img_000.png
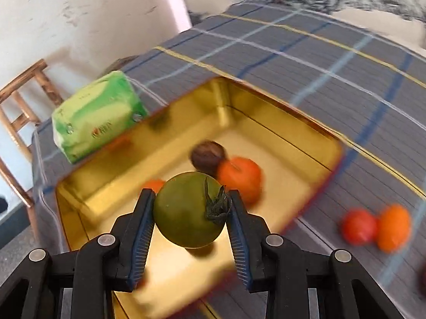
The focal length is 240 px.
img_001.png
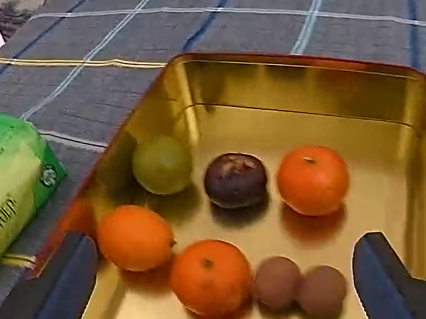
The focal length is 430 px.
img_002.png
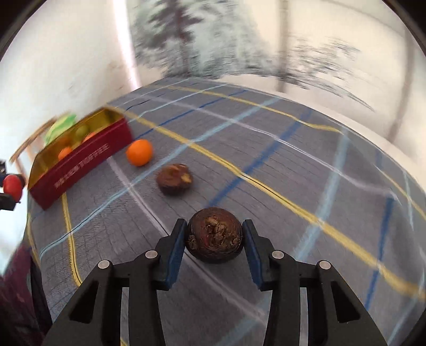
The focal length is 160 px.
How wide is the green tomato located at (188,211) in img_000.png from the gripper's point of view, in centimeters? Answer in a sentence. For the green tomato located at (188,211) in img_000.png, the width is 3.5 cm.
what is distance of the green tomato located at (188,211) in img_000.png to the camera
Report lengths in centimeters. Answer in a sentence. Judging by eye, the green tomato located at (188,211) in img_000.png is 9.9 cm from the camera.
